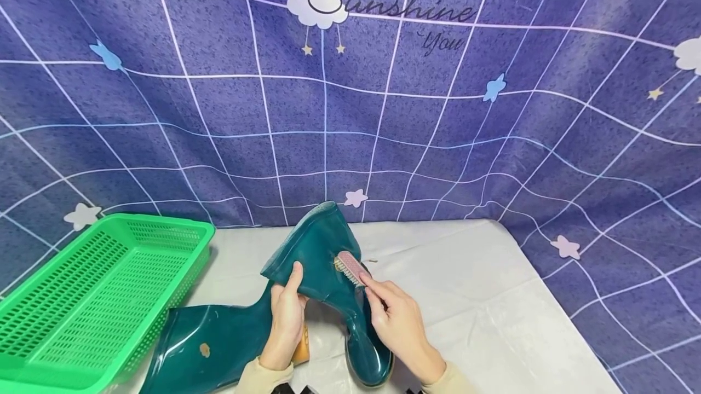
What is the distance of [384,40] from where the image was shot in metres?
0.366

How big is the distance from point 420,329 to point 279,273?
23.8 cm

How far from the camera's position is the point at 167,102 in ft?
1.379

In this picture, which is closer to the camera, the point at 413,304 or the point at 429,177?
the point at 413,304

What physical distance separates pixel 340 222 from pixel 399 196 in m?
0.251

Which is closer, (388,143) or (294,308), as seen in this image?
(294,308)

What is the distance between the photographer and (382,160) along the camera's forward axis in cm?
58.6

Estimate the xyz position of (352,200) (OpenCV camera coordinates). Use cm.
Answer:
(-1.3, 1.1, 67.4)

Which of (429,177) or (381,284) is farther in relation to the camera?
(429,177)

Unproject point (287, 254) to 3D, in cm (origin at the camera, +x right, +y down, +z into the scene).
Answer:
(-11.0, 10.0, 41.2)

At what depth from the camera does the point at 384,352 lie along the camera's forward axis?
1.454ft

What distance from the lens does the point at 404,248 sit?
0.687 metres

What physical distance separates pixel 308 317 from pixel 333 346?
87 millimetres

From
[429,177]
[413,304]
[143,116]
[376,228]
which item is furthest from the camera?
[376,228]

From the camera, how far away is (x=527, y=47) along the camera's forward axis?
16.63 inches

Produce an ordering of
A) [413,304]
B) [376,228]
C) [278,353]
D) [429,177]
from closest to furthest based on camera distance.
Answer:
[278,353]
[413,304]
[429,177]
[376,228]

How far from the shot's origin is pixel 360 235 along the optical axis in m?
0.713

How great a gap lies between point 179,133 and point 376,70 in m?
0.389

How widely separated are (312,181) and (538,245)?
0.594m

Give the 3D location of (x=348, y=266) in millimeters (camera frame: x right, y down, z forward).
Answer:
(-16, 136, 459)

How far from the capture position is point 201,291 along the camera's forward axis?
0.580 meters

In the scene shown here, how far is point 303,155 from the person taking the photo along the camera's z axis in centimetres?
54.7

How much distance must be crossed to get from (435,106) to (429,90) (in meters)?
0.034
